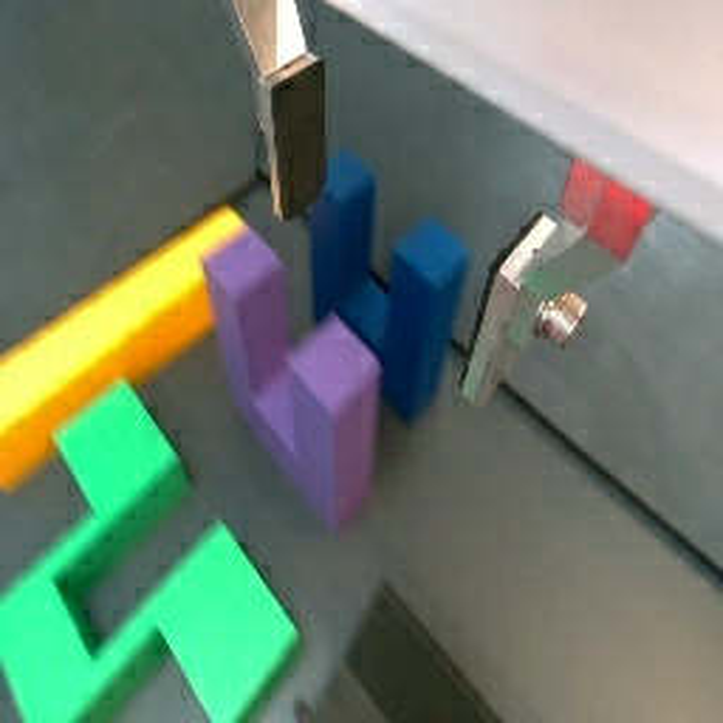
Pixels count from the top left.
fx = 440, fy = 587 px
the point at (55, 393) z distance from camera = 26.2 centimetres.
the point at (416, 430) depth (from camera) = 30.0 centimetres.
the point at (473, 636) depth estimate = 24.0 centimetres.
